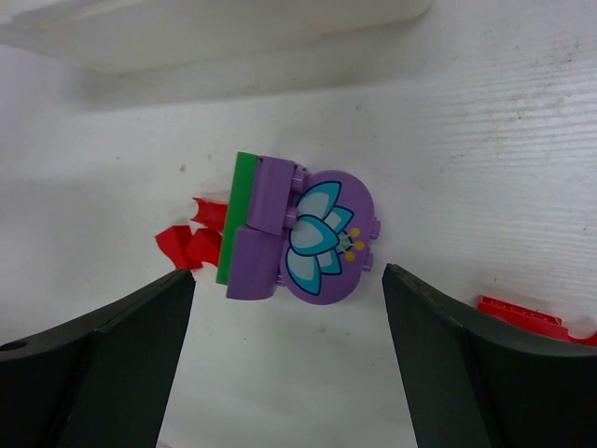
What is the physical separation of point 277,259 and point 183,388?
0.156 meters

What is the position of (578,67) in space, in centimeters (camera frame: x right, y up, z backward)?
(11.7, 6.7, -15.3)

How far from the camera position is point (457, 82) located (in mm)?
174

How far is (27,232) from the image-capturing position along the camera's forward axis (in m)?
0.350

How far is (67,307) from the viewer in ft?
1.062

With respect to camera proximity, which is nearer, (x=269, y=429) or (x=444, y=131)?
(x=444, y=131)

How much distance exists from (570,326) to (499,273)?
1.37 inches

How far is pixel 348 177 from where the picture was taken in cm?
16.5

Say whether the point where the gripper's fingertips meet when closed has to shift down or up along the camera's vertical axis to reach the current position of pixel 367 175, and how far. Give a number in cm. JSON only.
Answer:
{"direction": "up", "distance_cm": 4.7}

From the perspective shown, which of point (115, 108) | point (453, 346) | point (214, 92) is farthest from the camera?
point (115, 108)

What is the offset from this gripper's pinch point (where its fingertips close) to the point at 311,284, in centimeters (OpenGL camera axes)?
(1.0, -0.8, -2.3)

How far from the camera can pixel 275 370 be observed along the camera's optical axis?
22.6 centimetres

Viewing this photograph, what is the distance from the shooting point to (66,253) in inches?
12.67

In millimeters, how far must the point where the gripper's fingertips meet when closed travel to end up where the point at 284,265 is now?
23

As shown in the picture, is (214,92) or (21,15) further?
(214,92)

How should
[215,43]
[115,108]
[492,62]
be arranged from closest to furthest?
[492,62] < [215,43] < [115,108]

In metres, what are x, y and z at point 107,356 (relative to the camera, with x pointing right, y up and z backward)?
(-0.044, -0.030, -0.084)

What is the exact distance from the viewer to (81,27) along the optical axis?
19.1 cm

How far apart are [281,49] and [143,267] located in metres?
0.183

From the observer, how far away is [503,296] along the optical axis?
0.169m

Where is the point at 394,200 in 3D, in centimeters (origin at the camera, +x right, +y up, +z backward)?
(4.8, 1.4, -19.0)

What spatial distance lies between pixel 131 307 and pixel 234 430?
0.181m

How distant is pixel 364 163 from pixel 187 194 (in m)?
0.126

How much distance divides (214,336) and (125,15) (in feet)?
0.628

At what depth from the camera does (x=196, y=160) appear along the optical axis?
0.820 ft

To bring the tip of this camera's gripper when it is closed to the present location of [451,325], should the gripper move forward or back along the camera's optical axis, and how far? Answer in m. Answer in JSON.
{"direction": "back", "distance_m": 0.064}
